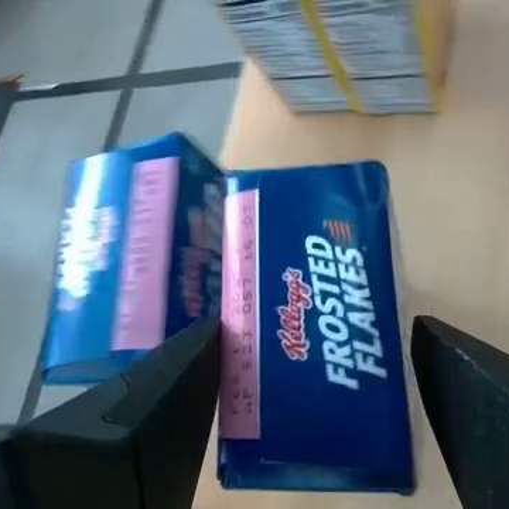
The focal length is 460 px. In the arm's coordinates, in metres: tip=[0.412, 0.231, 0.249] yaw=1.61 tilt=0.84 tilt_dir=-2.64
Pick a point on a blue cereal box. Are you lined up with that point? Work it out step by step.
Blue cereal box: pixel (314, 422)
Where the gripper would land if it went straight down: (323, 337)
Gap right in the picture ≈ 0.002 m
Gap up in the picture ≈ -0.019 m
Picture right, in the arm's axes = (cos(yaw), sin(yaw)) = (cos(1.61), sin(1.61)) = (-0.039, 0.999)
Picture up, in the arm's axes = (-sin(yaw), cos(yaw)) = (-0.999, -0.039)
Move = gap right * picture right + gap up * picture up = 0.002 * (-0.039, 0.999) + (-0.019) * (-0.999, -0.039) = (0.019, 0.003) m
Target = tip + move = (0.412, 0.231) + (0.019, 0.003) = (0.431, 0.234) m
Distance to move = sqrt(0.019^2 + 0.003^2) = 0.019 m
Lined up (within 0.02 m)? 0.019 < 0.02, so yes
